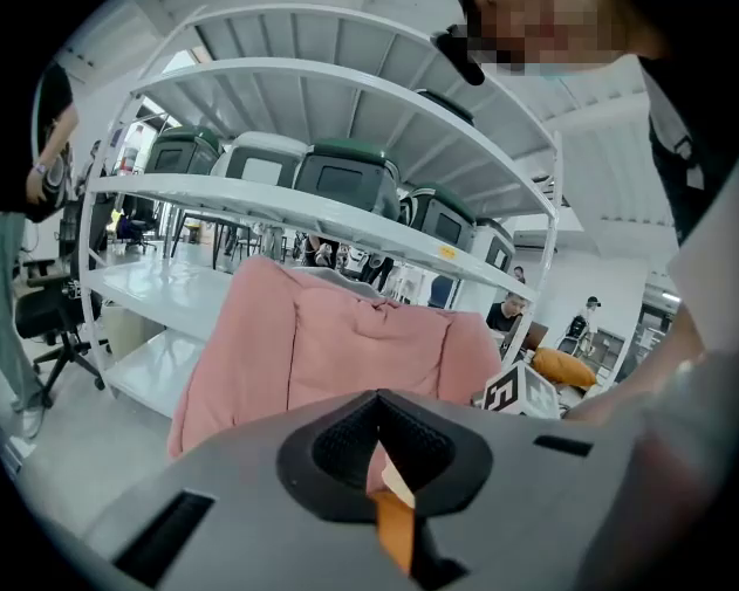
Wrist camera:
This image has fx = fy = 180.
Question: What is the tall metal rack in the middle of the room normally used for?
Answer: Storing things on shelves

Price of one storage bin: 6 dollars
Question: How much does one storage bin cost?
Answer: 6 dollars

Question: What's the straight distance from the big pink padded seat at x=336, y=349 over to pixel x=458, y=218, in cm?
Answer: 61.4 cm.

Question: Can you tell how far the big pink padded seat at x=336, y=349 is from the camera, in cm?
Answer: 32.5 cm.

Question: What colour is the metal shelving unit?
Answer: White

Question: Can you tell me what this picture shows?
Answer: A fisheye view over a gripper shows a pink padded item in front of a white metal rack holding several grey and green bins, with people around a bright workspace.

